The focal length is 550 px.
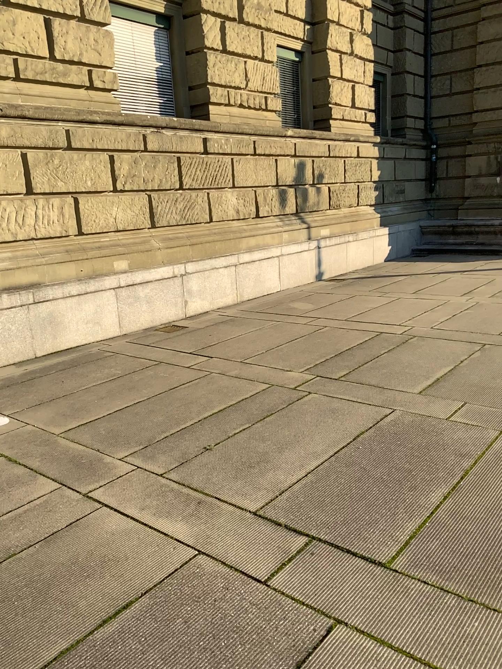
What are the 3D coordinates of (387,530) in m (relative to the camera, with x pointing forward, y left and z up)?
(2.69, -0.67, -0.99)

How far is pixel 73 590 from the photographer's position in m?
2.38

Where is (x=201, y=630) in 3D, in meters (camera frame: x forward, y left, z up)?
(2.11, 0.19, -1.15)

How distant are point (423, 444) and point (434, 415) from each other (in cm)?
51

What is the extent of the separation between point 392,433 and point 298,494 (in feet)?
3.22

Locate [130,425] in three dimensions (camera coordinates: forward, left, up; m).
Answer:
(4.12, 0.89, -0.74)

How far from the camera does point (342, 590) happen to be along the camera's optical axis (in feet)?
6.95

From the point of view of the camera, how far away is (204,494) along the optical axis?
3.10 metres

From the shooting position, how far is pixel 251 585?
2.33 meters

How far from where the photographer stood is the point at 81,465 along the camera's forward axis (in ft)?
11.6

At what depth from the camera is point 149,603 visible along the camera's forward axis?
2.26 metres

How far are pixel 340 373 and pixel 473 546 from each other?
258 cm

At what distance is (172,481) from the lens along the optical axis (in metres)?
3.26

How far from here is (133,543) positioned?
2.66 metres

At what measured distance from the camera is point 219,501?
3010 mm

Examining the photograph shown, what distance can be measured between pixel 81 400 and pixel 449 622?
352 cm

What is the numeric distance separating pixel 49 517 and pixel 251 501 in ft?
3.53
